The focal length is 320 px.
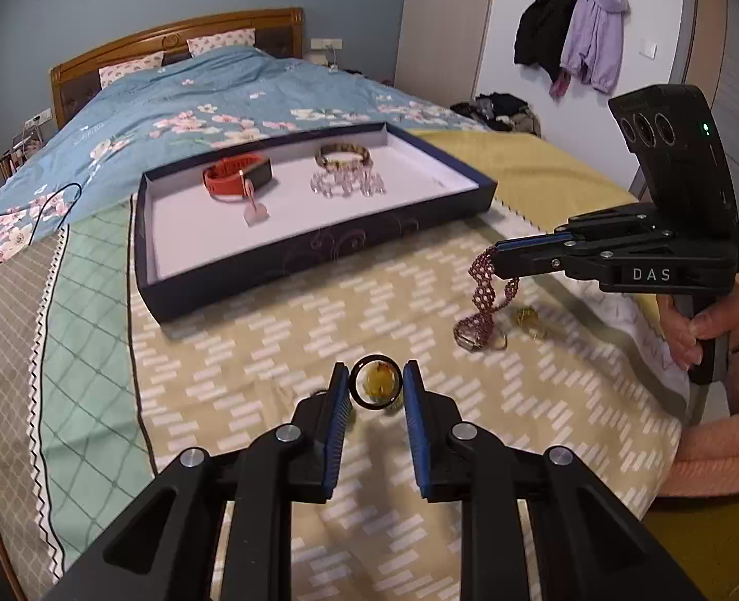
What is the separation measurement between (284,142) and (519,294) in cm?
28.5

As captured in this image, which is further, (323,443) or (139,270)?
(139,270)

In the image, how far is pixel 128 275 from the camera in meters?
0.194

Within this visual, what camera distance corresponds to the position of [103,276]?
189 mm

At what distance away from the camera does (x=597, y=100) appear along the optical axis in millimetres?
1069

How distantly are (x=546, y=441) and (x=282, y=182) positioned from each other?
30.3cm

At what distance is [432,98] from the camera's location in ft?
6.736

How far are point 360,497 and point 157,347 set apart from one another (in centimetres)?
13.9

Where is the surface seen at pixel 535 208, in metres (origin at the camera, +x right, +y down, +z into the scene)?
(0.184, -0.100, 0.310)

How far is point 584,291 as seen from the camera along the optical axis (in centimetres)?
22.4

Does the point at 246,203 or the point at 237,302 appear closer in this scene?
the point at 237,302

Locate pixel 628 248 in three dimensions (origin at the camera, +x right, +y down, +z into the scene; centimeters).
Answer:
(13.1, -2.5, 12.1)

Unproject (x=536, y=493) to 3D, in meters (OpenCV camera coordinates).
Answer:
(0.042, 0.049, 0.062)

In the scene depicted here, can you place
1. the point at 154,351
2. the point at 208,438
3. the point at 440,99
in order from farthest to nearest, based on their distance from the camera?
the point at 440,99 → the point at 154,351 → the point at 208,438

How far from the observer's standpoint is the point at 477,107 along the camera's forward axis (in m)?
1.511

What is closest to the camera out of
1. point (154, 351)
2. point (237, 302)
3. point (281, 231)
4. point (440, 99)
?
point (154, 351)

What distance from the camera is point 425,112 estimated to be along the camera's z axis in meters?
0.868

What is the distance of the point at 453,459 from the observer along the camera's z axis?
7.3 centimetres

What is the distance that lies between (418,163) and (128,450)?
1.241 ft

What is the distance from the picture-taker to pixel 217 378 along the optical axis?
5.98 inches

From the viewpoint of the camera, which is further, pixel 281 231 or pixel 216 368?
pixel 281 231

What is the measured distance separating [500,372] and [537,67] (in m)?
1.939

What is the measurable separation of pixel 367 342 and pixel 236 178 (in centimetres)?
18.8
